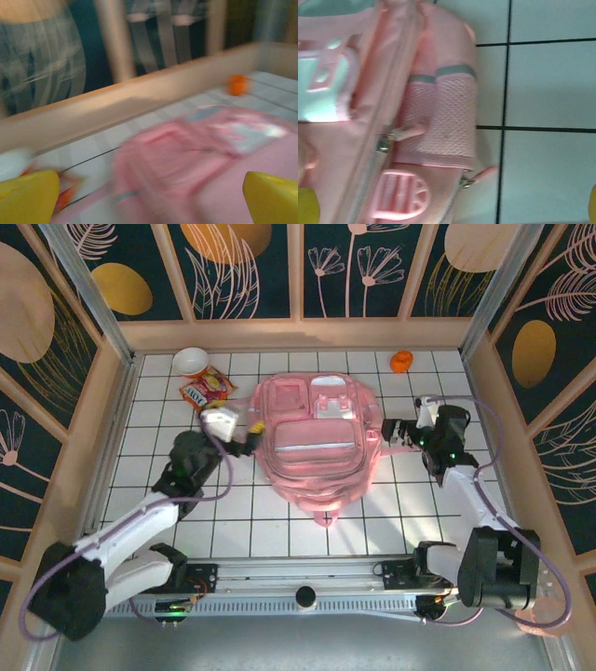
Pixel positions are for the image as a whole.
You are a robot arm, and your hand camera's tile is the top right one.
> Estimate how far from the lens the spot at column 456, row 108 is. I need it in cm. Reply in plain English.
22.7 centimetres or so.
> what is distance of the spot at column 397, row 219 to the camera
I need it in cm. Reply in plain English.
Depth: 18.6 centimetres.
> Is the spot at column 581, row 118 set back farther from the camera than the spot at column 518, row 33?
No
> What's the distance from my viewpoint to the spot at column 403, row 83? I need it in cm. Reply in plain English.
About 24.2 centimetres.
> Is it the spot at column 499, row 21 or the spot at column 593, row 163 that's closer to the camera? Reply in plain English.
Pretty sure it's the spot at column 593, row 163.
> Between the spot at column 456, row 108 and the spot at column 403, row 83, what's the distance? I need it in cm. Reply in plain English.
That's roughly 5.4 centimetres.
